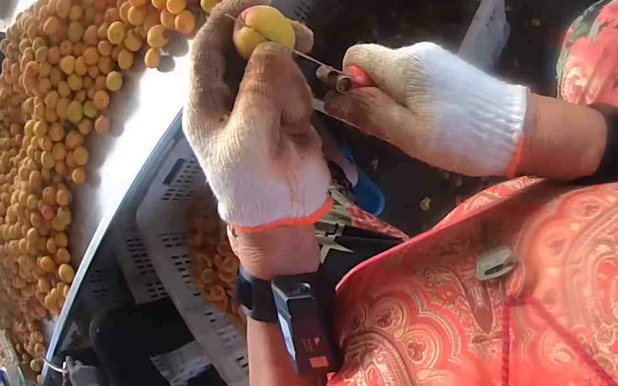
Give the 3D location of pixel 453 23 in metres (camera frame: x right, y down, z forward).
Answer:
(0.275, -0.335, 0.688)

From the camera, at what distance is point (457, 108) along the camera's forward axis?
0.20m

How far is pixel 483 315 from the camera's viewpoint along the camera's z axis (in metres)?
0.20

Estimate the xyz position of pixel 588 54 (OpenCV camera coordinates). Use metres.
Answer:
(0.263, -0.129, 0.290)

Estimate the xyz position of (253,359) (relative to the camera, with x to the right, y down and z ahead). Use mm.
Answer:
(-53, 135, 304)

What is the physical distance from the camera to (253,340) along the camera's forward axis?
11.64 inches

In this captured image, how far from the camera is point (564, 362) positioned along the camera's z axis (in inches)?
5.74

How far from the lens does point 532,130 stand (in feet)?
0.65

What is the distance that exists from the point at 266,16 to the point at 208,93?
0.05m

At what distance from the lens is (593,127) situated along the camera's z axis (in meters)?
0.18

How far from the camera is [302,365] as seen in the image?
23.7 centimetres

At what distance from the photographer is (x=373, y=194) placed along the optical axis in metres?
0.87

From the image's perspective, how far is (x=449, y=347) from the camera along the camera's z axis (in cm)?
19.0
